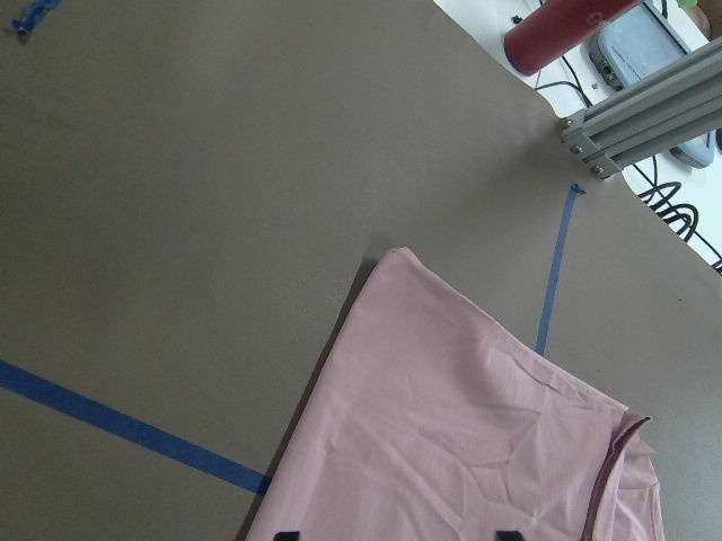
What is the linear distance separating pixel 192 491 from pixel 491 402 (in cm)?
21.3

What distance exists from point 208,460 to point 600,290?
1.228 ft

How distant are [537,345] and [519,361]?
0.087 feet

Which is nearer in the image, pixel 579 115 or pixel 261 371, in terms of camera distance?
pixel 261 371

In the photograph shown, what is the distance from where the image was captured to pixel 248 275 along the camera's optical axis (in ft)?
0.987

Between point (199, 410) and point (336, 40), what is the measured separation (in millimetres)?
273

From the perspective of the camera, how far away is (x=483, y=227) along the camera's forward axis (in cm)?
41.7

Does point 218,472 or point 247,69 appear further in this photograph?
point 247,69

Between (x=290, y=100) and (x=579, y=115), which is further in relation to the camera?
(x=579, y=115)

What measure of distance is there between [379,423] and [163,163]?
19.8 centimetres

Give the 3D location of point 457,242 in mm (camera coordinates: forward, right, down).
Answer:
(397, 73, -23)

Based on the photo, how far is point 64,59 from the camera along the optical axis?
0.903 ft

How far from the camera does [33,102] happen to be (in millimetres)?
262

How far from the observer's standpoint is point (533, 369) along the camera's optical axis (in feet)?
1.337

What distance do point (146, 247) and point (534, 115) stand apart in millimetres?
372

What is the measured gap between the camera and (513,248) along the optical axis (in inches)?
16.92

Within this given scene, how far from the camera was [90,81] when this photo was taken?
0.280m

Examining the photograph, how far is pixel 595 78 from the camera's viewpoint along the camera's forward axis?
77.8cm

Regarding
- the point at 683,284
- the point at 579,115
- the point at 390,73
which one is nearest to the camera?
the point at 390,73

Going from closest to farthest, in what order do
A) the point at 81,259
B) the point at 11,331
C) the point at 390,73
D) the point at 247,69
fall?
the point at 11,331, the point at 81,259, the point at 247,69, the point at 390,73

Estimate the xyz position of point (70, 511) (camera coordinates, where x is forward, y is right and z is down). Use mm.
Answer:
(230, -128, 105)

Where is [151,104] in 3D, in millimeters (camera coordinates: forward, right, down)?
(295, -118, -95)

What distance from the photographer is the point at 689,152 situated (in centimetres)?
82.8
